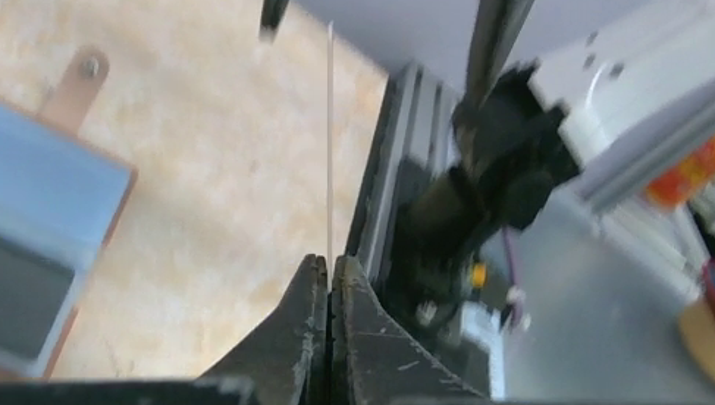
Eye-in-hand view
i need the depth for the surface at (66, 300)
~28 cm.
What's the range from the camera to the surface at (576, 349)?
~56 cm.
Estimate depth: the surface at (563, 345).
~55 cm.
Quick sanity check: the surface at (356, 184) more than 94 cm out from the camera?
No.
